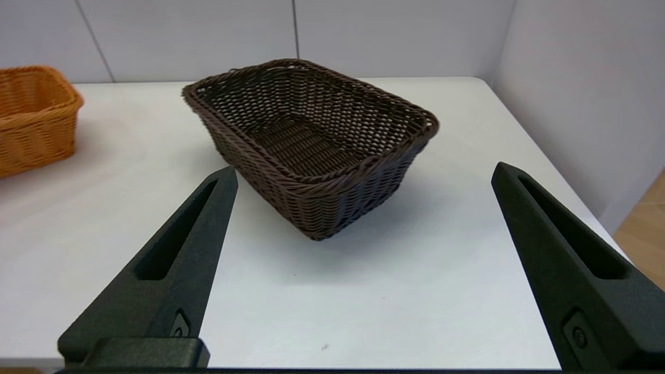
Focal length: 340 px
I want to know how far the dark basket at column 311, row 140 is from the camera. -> around 491 mm
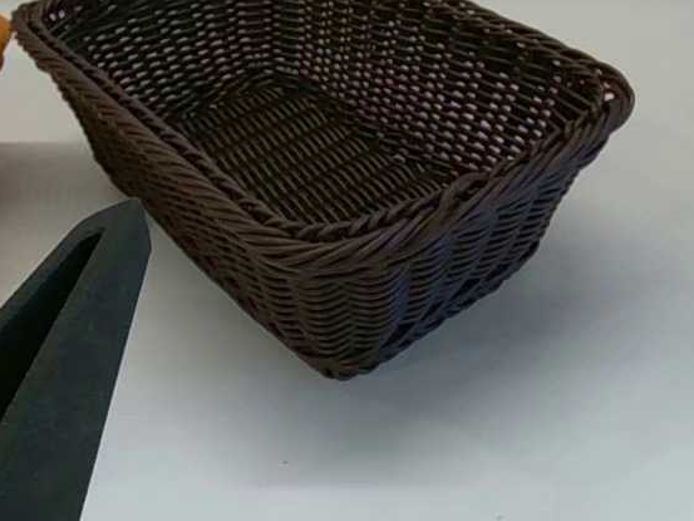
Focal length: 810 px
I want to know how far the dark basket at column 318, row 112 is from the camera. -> around 515 mm
